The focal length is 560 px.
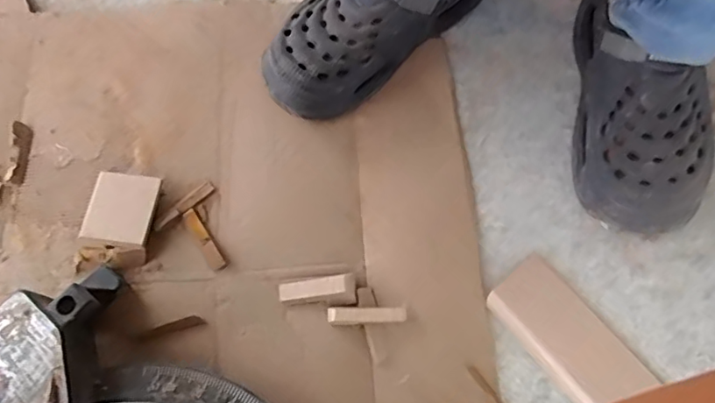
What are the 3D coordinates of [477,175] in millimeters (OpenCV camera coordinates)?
(123, -26, 575)

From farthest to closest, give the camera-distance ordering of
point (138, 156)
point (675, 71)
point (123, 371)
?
point (138, 156) > point (675, 71) > point (123, 371)

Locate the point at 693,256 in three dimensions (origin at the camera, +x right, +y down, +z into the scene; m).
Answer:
(0.320, 0.052, 0.535)

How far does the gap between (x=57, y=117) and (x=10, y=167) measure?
0.07m

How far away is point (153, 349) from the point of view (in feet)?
1.64

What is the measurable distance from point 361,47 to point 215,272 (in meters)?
0.26

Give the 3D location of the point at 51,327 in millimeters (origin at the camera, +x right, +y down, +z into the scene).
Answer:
(-240, 99, 440)

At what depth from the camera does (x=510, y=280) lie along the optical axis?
0.51 metres

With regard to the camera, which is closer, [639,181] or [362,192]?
[639,181]

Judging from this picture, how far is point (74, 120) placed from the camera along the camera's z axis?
1.944 ft

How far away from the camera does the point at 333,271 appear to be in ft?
1.77

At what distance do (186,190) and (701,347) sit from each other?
50.5 cm

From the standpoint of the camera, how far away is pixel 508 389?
1.615 ft

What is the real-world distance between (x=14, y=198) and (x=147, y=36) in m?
0.23

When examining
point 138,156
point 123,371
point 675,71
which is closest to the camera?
point 123,371

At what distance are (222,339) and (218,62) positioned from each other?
30.6 centimetres

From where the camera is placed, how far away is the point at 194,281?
1.761 feet

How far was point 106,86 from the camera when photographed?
0.61 metres

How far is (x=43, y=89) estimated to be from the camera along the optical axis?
1.997ft

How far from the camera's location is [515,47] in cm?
62.6

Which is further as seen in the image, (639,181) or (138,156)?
(138,156)

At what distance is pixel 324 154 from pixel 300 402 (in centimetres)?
24.2

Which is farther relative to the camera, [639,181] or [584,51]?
[584,51]
